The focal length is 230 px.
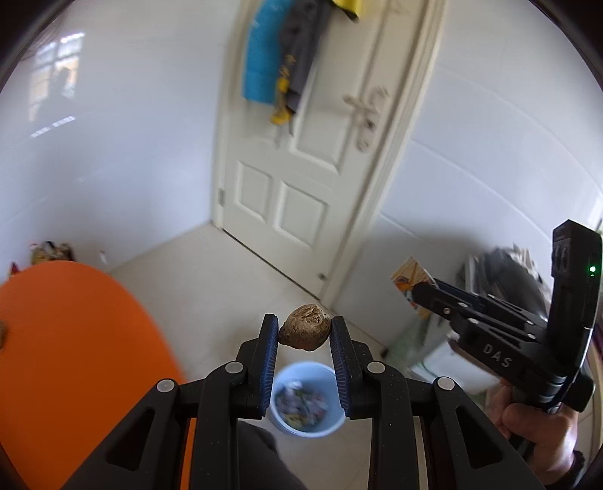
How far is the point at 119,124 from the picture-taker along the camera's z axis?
0.637 meters

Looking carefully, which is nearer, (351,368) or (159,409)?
(159,409)

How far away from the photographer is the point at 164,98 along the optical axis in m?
0.709

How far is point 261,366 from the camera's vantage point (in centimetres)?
7.4

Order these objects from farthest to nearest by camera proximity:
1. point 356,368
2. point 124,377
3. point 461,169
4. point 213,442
point 461,169, point 124,377, point 356,368, point 213,442

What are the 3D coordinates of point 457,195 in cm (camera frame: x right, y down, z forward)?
(54.8, -19.3, 66.4)

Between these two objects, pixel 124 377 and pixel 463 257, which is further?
pixel 463 257

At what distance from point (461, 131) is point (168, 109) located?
3.714 feet

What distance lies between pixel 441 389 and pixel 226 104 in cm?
121.5

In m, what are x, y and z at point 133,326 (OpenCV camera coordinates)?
(-0.222, 0.101, 0.247)

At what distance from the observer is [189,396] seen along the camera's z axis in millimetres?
60

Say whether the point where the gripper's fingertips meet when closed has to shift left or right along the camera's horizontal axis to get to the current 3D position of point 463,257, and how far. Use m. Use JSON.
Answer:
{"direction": "right", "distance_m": 0.621}

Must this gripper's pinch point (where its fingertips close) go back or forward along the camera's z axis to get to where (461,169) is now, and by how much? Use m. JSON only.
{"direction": "forward", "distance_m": 0.491}

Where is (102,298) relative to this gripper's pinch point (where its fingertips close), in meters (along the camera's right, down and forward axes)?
(-0.299, 0.037, 0.129)

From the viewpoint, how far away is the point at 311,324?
0.343 feet

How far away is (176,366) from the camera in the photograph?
227 mm

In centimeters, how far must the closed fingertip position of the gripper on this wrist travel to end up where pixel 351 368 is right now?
6.1

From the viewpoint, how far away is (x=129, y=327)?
0.799 feet

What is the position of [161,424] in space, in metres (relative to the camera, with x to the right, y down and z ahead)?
(-0.038, 0.048, 0.043)

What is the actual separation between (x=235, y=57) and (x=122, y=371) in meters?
1.200

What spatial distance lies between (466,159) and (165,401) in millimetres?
879

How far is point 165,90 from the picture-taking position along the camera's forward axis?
68.8cm

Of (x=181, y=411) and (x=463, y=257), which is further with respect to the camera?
(x=463, y=257)

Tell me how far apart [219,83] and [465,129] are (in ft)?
3.357

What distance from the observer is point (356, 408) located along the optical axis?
0.060 m

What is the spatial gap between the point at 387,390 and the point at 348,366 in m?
0.019

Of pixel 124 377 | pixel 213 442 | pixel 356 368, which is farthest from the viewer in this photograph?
pixel 124 377
